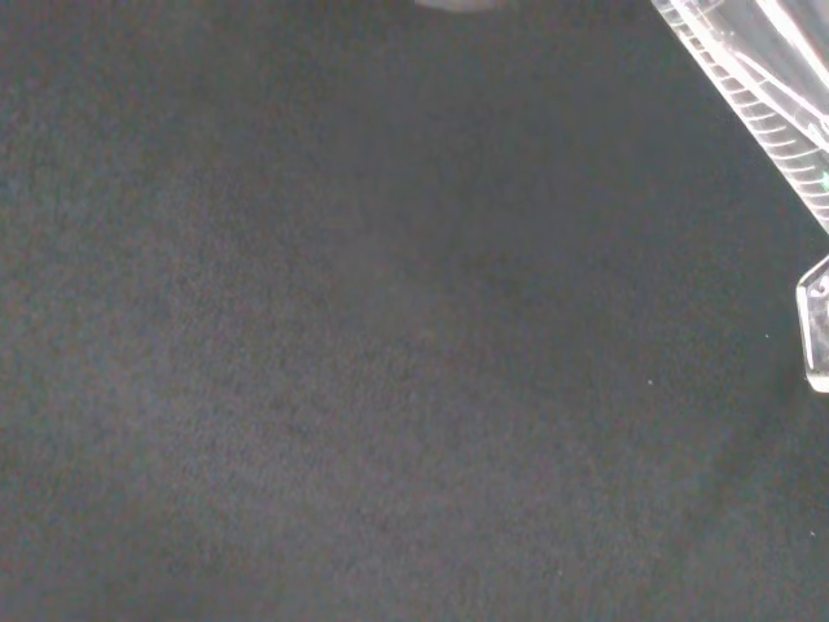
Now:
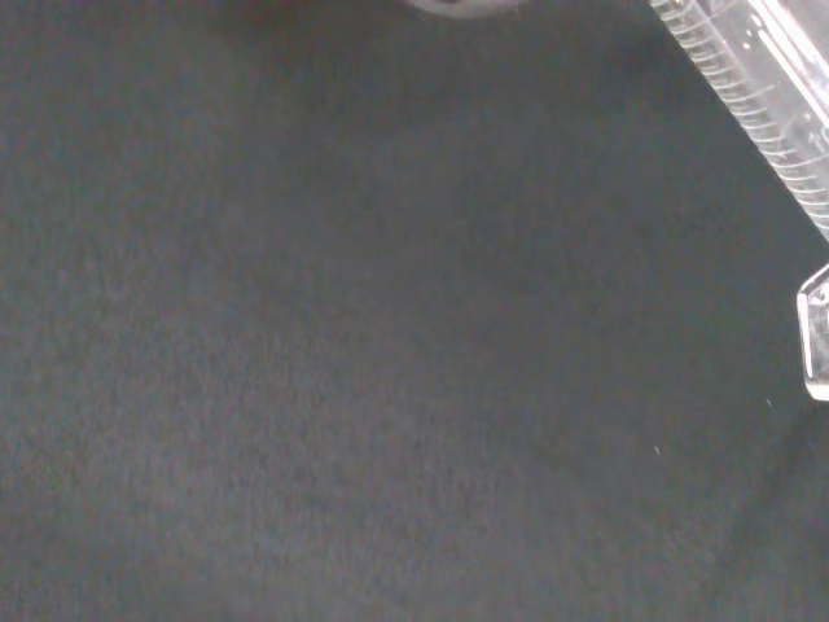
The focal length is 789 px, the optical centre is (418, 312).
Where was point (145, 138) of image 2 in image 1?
[99, 26]
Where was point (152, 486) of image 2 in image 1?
[118, 414]
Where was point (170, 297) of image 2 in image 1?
[132, 211]
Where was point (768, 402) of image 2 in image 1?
[765, 336]
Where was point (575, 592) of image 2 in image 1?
[559, 521]
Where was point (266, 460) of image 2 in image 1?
[242, 389]
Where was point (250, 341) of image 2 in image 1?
[223, 262]
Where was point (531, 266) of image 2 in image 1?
[531, 188]
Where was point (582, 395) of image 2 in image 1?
[577, 326]
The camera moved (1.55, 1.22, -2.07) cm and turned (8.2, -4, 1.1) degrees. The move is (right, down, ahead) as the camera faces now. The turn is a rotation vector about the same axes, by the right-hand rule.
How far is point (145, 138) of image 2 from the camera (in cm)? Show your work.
Match in image 1: (99, 26)
Lens distortion: small
Without the rotation = (99, 26) rotated by (-8.2, 4, -1.1) degrees = (168, 159)
Shift in x = 168 − 145 = 23 px
Pixels from centre = 168 − 418 = -250 px
Depth = (focal length × move right − pixels from centre × move ahead) ÷ shift = (789 × 1.55 − (-250) × (-2.07)) ÷ 23 = (1222.95 − 517.5) ÷ 23 = 705.45 ÷ 23 = 30.7 cm
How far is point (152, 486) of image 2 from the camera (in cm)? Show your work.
Match in image 1: (118, 414)
Lens distortion: small
Without the rotation = (118, 414) rotated by (-8.2, 4, -1.1) degrees = (175, 533)
Shift in y = 533 − 486 = 47 px
Pixels from centre = 533 − 312 = 221 px
Depth = (focal length × move down − pixels from centre × move ahead) ÷ shift = (789 × 1.22 − 221 × (-2.07)) ÷ 47 = (962.58 − (-457.47)) ÷ 47 = 1420.05 ÷ 47 = 30.2 cm
